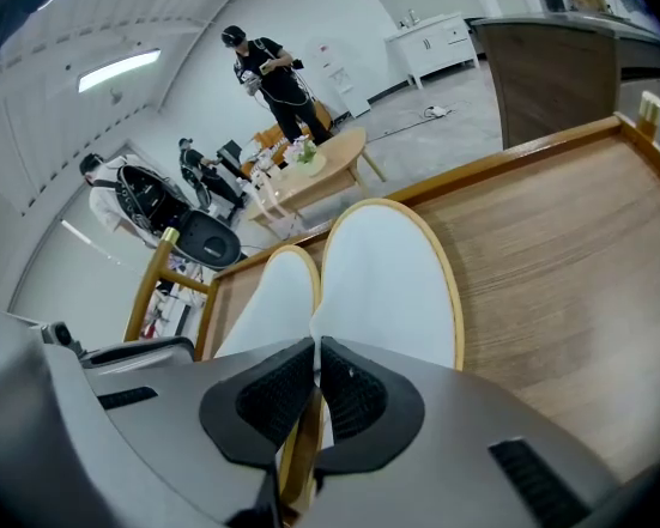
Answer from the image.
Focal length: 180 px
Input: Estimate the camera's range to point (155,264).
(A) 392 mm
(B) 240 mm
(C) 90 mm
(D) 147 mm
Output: (B) 240 mm
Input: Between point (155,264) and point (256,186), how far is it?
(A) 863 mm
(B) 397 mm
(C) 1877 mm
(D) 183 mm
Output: (A) 863 mm
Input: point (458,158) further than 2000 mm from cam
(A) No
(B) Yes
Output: (A) No
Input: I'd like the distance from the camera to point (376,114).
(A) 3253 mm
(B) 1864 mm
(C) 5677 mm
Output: (B) 1864 mm
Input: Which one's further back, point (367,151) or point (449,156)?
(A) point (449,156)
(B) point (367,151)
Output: (B) point (367,151)
